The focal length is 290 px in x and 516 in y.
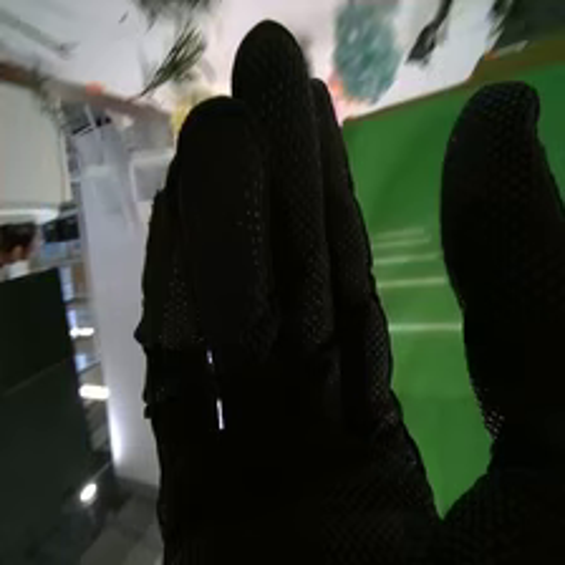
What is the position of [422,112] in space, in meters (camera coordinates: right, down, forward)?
(0.591, -0.408, 1.221)

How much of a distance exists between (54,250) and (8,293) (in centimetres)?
402.5

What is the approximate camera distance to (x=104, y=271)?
3029 mm

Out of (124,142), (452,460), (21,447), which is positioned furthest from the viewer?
(124,142)

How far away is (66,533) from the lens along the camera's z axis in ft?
9.980

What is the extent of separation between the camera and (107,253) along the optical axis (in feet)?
9.822

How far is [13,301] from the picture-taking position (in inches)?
29.64

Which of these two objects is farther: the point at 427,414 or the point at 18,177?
the point at 427,414

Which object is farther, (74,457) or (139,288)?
(139,288)

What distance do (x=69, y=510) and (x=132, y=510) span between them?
0.770 metres

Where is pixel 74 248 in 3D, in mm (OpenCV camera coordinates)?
(-2865, -245, 3838)

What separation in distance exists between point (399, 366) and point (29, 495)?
136.4cm

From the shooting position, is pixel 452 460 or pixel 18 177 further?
pixel 452 460

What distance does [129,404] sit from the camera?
312.9 centimetres

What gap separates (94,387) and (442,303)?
14.533ft

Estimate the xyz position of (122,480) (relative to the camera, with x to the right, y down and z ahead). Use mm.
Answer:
(-1888, 1304, 3275)

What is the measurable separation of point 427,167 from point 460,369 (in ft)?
1.725

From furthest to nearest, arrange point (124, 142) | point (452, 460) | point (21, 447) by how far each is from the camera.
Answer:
point (124, 142)
point (452, 460)
point (21, 447)

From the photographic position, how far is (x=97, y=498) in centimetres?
329.0

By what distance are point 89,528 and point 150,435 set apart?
0.833m

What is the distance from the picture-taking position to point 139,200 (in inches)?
104.23

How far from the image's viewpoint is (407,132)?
49.27 inches

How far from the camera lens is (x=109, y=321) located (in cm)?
308.4
